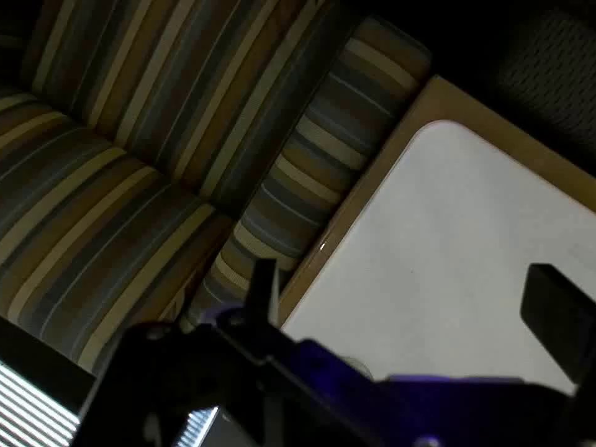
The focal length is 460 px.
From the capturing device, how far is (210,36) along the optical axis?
86.8cm

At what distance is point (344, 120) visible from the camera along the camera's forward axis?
26.67 inches

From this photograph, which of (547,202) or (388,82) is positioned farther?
(388,82)

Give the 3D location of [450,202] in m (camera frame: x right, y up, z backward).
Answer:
(0.215, 0.029, -0.632)

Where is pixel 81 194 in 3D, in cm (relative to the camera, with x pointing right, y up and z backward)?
(-37.7, 5.1, -81.5)

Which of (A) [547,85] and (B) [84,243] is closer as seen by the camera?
(A) [547,85]

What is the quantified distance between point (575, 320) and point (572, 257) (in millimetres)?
582

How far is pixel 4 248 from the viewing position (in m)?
0.74

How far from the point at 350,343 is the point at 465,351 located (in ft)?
0.58

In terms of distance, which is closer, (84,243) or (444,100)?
(444,100)

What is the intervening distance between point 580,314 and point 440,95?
1.838ft

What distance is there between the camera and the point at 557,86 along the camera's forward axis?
2.044 feet

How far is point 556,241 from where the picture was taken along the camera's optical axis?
619mm

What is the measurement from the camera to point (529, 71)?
24.60 inches

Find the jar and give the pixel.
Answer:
(361, 367)

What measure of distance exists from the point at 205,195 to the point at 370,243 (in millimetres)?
420

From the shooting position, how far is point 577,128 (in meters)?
0.63

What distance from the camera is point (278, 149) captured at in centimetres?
90.0
